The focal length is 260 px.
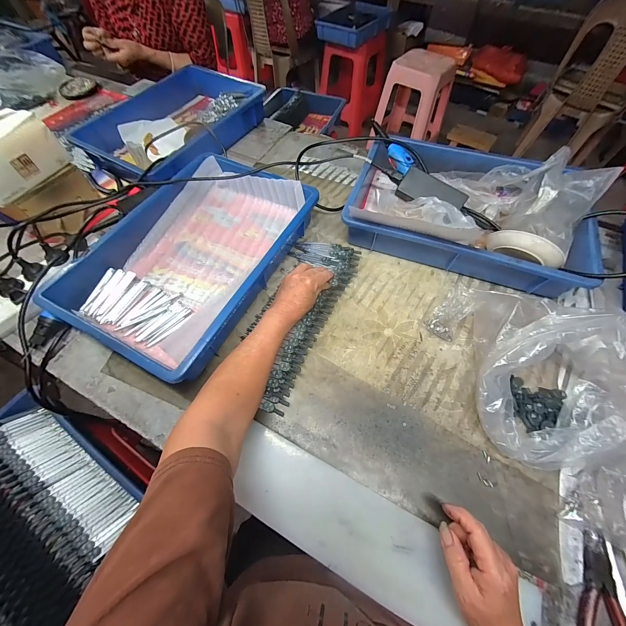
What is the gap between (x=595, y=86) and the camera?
118.7cm

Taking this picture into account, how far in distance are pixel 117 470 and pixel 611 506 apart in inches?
27.77

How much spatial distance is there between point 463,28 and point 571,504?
2.41m

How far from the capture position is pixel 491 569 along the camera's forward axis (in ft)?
0.84

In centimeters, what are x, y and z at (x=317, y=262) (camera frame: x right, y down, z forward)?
(0.8, -9.8, 51.6)

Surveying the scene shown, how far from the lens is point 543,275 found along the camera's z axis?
0.44 meters

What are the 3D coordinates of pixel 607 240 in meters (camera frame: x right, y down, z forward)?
(0.621, -0.153, 0.559)

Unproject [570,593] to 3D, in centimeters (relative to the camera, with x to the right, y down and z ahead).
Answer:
(28.9, 31.5, 29.8)

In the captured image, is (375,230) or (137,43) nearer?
(375,230)

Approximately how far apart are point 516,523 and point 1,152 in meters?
0.89

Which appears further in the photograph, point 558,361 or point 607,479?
point 558,361

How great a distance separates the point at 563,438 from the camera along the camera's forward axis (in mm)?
355

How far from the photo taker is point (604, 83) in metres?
1.16

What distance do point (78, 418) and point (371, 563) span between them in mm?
602

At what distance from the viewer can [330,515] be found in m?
0.33

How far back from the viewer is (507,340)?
15.10 inches

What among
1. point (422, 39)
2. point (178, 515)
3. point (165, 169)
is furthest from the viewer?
point (422, 39)

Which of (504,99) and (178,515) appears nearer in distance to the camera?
(178,515)

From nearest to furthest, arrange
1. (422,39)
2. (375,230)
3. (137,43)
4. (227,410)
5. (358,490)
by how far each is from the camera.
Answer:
(227,410) → (358,490) → (375,230) → (137,43) → (422,39)

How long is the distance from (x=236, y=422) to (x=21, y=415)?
496mm

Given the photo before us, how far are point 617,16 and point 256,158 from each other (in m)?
1.56

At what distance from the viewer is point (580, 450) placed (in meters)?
0.34

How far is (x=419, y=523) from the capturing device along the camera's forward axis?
32.8 cm
